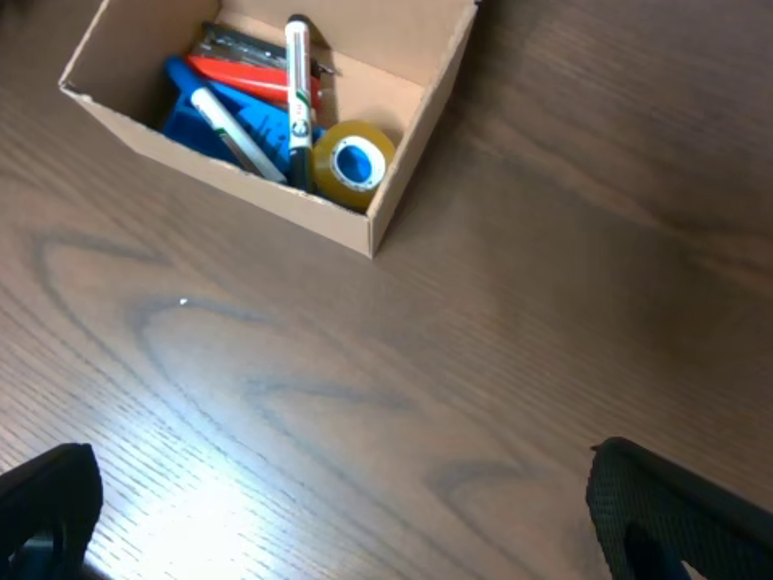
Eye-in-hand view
**For reaching the box at <387, 41>, does the tape roll at <355, 152> go up or down in the picture?**
up

**Left or right in the image: which way should the box at <387, 41> be moved to line up with the gripper?**
left

